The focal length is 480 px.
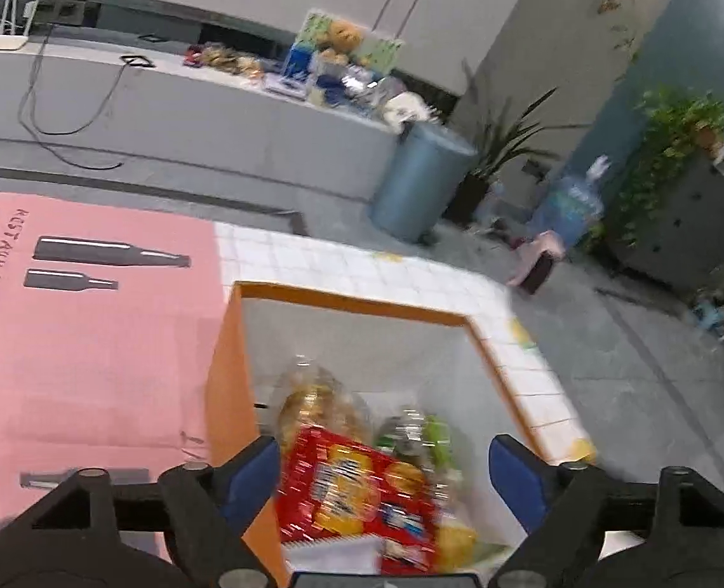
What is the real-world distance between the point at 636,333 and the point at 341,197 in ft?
5.04

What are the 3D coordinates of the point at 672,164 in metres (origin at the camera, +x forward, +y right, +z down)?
(2.055, 1.629, -0.726)

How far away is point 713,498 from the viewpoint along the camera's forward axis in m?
0.07

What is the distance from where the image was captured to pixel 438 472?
0.34m

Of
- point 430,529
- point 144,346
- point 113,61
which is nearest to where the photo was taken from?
point 430,529

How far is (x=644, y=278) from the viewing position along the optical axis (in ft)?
9.20

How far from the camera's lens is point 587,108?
1982mm

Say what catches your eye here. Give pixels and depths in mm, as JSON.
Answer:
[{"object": "pink mat", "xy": [46, 365], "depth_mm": 315}, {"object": "green packet", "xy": [432, 434], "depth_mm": 356}, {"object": "red snack bag", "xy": [357, 494], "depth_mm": 283}, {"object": "orange-rimmed box", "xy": [356, 306], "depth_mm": 363}]

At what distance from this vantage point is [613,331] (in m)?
1.90

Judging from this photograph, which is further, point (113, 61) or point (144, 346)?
point (113, 61)

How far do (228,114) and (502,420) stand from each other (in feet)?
4.38

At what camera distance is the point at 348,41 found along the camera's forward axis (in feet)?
4.99

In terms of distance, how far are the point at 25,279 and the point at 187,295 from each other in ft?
0.55

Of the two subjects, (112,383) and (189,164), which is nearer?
(112,383)

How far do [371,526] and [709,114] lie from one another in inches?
105.81

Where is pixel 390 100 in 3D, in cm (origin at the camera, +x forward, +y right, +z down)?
(162.0, 9.8, -70.3)

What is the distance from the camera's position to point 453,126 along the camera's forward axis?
1.91 m

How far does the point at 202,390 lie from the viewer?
36.9 cm
